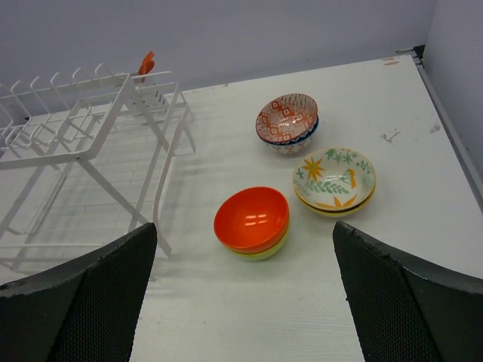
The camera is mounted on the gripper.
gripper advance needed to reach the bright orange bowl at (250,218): 17 centimeters
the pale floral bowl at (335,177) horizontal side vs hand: right
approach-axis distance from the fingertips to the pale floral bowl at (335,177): 25 centimeters
